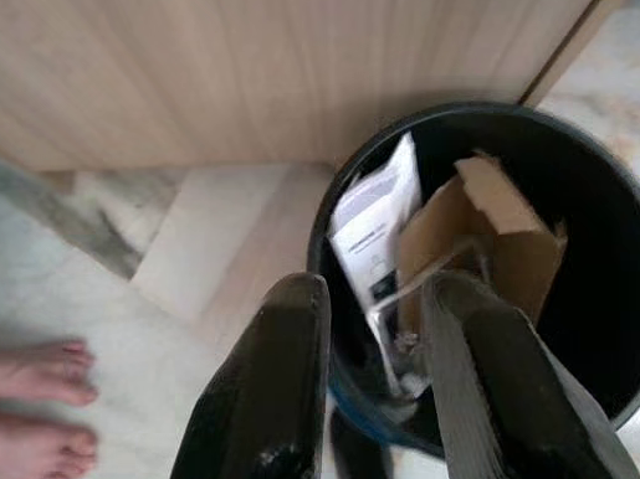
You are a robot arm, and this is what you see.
Input: So how far away from us is the spot at pixel column 113, row 194 in this picture, in inches? Format: JSON
Output: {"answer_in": 29.7}
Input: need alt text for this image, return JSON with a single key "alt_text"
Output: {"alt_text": "Wrist camera view of a gripper above a black bin holding cardboard and a white packet, with bare feet on the floor nearby"}
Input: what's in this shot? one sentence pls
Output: A gripper's two dark fingers are over a round black bin with some cardboard and a white packet in it, next to a wood-look panel, with someone's bare feet on the pale floor to the left.
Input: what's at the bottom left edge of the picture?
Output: a person's bare feet
Input: how much further back is the spot at pixel column 81, row 231 compared to the spot at pixel column 406, row 1
Measure in inches. Format: JSON
Output: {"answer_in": 14.5}
Input: camera to the white paper packet at column 373, row 223 distance pls
Measure in inches. Format: JSON
Output: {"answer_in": 17.2}
